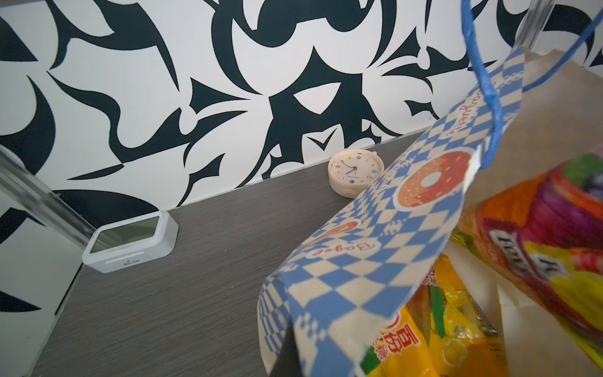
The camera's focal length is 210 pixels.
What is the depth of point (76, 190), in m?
0.440
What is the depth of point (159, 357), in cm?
28.8
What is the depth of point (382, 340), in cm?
20.2
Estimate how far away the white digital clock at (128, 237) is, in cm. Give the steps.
Real size ≈ 8.5 cm
Opposite edges: (123, 220), (136, 264)
Size in pixels = sqrt((136 - 123)^2 + (264 - 220)^2) = 46 px
Distance = focal length * real size / size in pixels = 210 * 8.5 / 46 = 38.8 cm
